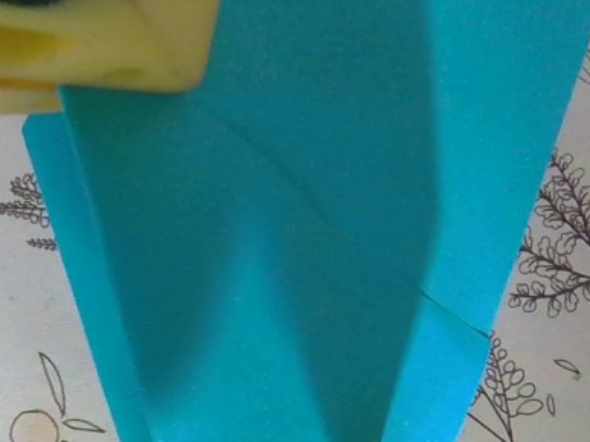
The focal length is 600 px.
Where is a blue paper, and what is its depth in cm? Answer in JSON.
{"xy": [290, 233], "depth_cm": 9.3}
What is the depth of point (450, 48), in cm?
11.7
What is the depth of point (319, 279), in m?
0.096
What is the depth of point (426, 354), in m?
0.107
